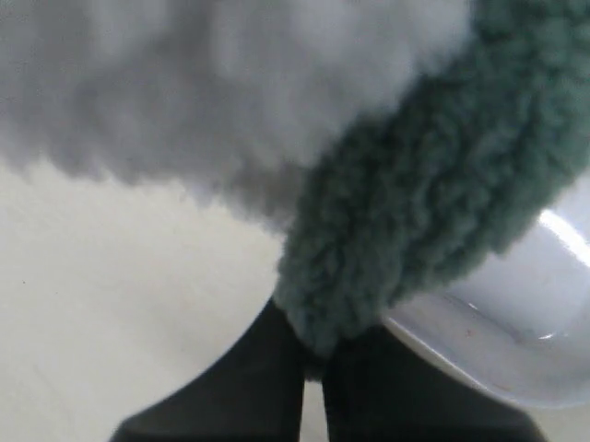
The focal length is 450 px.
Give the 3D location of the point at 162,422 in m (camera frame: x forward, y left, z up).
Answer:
(0.056, 0.016, -0.027)

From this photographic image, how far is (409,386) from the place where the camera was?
2.55 inches

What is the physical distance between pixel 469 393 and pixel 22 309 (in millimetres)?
230

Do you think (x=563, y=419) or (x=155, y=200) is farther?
(x=155, y=200)

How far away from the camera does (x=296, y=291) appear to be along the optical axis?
94 millimetres

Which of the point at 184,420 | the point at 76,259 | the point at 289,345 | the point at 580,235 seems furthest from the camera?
the point at 76,259

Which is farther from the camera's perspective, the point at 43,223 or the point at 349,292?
the point at 43,223

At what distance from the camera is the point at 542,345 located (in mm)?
150

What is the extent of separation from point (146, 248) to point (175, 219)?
0.02 metres

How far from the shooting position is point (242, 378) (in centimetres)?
7.0

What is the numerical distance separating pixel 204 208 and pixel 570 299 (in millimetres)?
141

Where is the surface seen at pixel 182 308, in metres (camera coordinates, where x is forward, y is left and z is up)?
(0.198, 0.048, -0.046)

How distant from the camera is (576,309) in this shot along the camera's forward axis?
149mm

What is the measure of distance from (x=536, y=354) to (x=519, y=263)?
0.096 feet

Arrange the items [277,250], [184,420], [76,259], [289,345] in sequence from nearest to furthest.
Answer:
[184,420]
[289,345]
[277,250]
[76,259]

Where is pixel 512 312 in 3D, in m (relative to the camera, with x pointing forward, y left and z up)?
(0.156, -0.074, -0.037)

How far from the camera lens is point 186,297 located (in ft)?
0.65

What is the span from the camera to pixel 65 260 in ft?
0.72

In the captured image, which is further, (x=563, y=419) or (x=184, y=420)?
(x=563, y=419)

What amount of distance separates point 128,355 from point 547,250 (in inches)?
6.91

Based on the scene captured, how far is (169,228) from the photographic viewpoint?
0.20 metres

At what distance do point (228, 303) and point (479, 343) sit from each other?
98 mm

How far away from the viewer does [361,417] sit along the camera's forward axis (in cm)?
5.5
